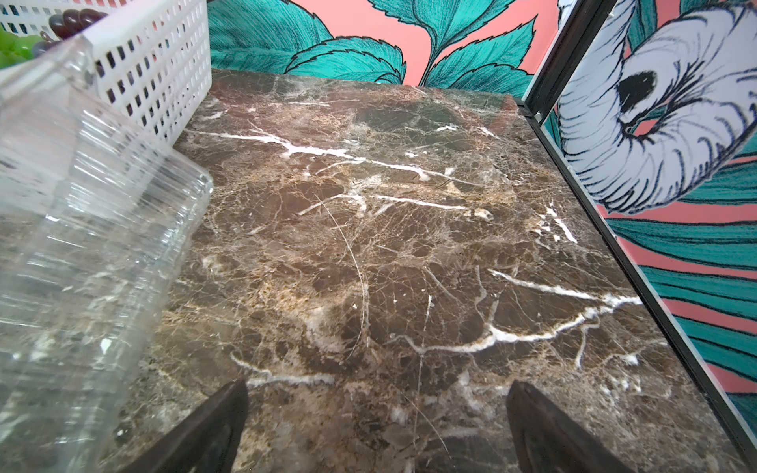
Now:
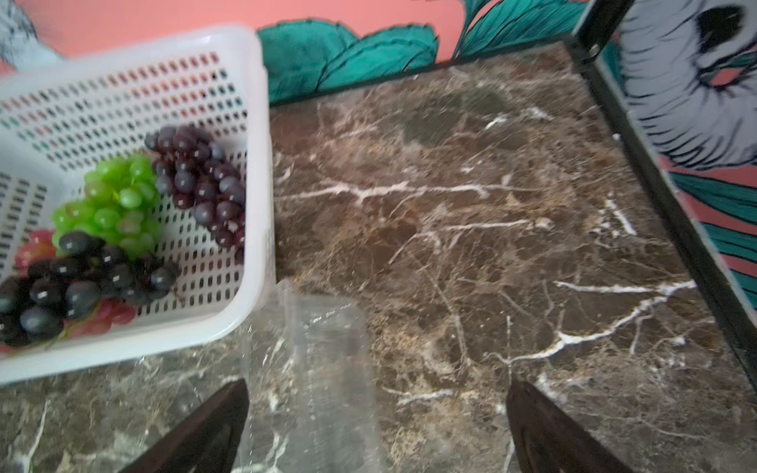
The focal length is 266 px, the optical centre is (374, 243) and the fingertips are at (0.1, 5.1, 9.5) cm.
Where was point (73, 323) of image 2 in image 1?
out of view
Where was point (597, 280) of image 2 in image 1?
[537, 278]
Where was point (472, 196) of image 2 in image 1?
[412, 176]
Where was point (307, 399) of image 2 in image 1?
[99, 355]
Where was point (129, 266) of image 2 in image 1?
out of view
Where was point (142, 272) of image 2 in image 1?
out of view
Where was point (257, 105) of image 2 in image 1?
out of view
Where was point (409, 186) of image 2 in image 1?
[346, 154]
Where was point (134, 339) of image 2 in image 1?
out of view
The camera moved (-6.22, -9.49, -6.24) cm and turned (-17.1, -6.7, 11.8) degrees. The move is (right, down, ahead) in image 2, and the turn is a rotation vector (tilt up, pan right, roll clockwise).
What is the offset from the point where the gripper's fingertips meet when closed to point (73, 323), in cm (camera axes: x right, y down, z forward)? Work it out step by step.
In image 1: out of view, so can't triangulate
Depth by eye ~ 21.3 cm
Right of the camera ~ -24.2 cm
Down from the camera ~ 6.0 cm
From the fingertips = (right, down, depth) - fingertips = (-24.2, 6.0, 21.3) - (0.1, 5.1, 9.5) = (-24.3, 0.9, 11.8) cm
Between the fingers? no
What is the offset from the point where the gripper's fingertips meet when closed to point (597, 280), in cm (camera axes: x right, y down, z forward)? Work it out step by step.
In image 1: (537, 278)
Lens distortion: small
Without the rotation = (537, 278) rotated by (17.1, 6.7, -11.8) degrees = (584, 156)
Disparity in y = 156 - 280 = -124 px
Pixels from centre = 156 - 243 = -87 px
Depth = (focal length * move down - pixels from centre * move ahead) / disparity = (266 * (-9.49) - (-87) * (-6.24)) / (-124) = (-2524.34 - 542.88) / (-124) = -3067.22 / (-124) = 24.7 cm
Right of the camera ~ 20.8 cm
Down from the camera ~ 3.3 cm
From the fingertips = (right, down, depth) - fingertips = (20.8, 3.3, 24.7) - (0.1, 5.1, 9.5) = (20.7, -1.8, 15.2) cm
Between the fingers? no
